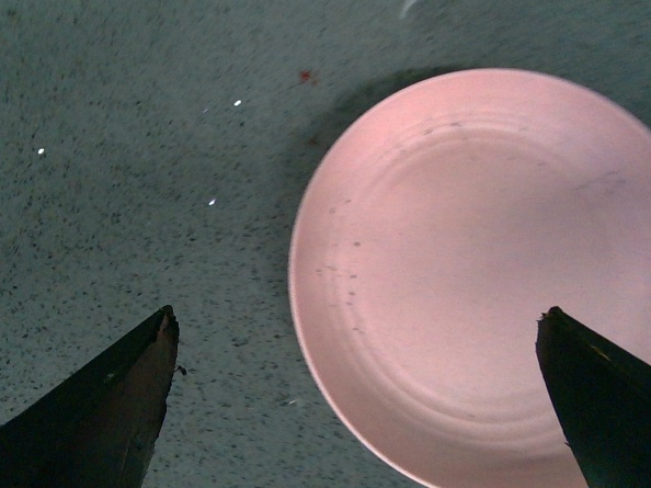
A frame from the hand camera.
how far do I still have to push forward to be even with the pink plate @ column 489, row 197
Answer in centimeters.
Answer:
15.8 cm
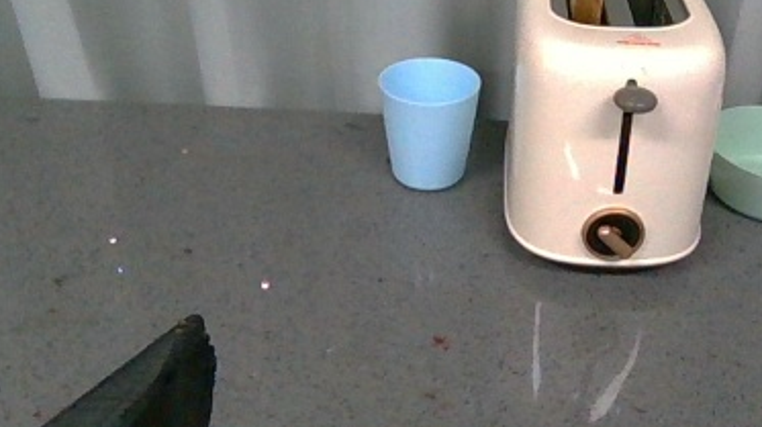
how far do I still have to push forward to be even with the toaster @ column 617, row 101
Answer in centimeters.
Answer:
33.9 cm
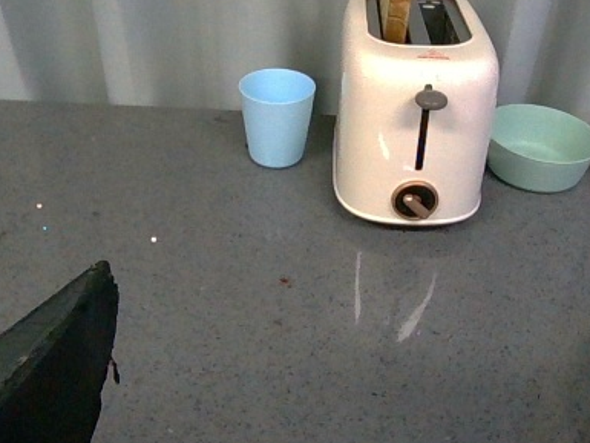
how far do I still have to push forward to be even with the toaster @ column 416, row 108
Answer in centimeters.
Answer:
36.1 cm
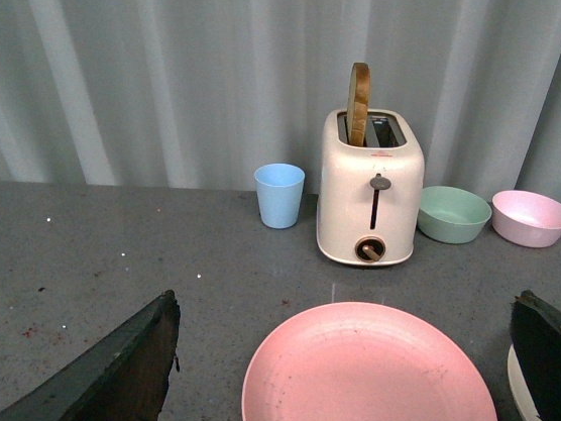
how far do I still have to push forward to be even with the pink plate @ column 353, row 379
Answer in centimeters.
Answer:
20.1 cm
